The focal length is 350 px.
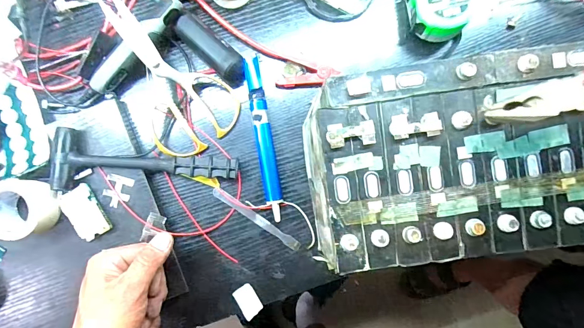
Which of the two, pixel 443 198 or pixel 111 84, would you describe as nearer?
pixel 443 198

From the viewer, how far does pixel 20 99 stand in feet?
1.266

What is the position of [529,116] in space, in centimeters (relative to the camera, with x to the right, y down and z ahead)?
(17.8, -3.5, 28.0)

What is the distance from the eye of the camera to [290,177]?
1.354ft

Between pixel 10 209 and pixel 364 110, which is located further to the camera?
pixel 10 209

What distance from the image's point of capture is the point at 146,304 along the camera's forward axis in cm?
31.9

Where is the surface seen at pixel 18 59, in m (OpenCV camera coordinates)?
(-0.317, -0.121, 0.384)

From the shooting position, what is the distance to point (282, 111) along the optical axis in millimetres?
417

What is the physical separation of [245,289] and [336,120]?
0.752 ft

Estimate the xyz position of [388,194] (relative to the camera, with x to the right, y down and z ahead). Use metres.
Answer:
(0.085, 0.028, 0.320)

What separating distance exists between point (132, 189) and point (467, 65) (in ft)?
1.190

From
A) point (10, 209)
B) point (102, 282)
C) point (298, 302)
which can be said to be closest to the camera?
point (102, 282)

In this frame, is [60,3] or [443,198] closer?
[443,198]

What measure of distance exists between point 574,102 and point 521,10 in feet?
0.764

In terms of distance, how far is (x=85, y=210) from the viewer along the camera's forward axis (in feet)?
1.229

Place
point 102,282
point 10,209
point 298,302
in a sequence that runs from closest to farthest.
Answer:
point 102,282 < point 10,209 < point 298,302

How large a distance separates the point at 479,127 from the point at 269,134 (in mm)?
207

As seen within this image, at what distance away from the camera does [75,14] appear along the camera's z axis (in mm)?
409

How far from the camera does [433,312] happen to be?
1107mm

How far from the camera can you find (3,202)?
361 mm

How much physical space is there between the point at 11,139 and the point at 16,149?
0.56 inches

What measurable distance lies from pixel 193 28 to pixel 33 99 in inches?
8.25

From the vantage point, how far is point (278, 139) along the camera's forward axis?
41.7cm
